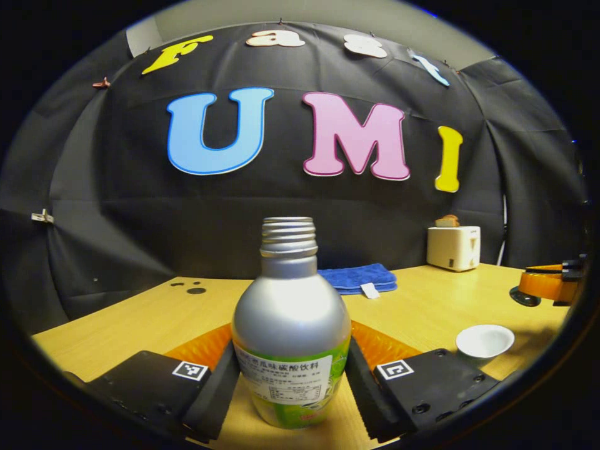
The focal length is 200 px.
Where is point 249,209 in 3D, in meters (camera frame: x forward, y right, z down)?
(0.509, -0.131, -0.046)

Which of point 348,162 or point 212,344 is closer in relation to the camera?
point 212,344

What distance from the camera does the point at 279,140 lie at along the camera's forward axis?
0.487 meters

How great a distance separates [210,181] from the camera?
480 millimetres

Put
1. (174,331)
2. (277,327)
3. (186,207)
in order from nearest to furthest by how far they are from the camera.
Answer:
(277,327) < (174,331) < (186,207)

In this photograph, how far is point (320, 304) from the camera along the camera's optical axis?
3.23 inches

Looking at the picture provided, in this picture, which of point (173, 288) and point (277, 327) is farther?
point (173, 288)

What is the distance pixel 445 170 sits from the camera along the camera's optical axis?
569 millimetres

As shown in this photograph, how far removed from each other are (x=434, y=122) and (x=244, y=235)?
0.833m

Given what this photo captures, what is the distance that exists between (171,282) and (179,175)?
1.202ft

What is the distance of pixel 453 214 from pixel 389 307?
534 millimetres

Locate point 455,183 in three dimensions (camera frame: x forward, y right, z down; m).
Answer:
(0.571, 0.592, -0.182)

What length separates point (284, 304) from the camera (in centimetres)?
7.8

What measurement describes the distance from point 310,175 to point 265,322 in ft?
1.590

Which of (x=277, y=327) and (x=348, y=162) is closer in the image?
(x=277, y=327)

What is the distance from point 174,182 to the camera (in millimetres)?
463

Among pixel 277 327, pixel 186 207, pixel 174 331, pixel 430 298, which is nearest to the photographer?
pixel 277 327

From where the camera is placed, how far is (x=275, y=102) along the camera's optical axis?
0.469 m

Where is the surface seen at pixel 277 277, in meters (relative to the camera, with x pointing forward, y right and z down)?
(0.088, -0.010, 0.027)

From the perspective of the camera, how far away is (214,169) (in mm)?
471

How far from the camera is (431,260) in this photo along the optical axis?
0.607 m

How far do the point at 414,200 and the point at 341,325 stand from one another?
2.098ft

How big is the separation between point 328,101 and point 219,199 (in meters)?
0.455
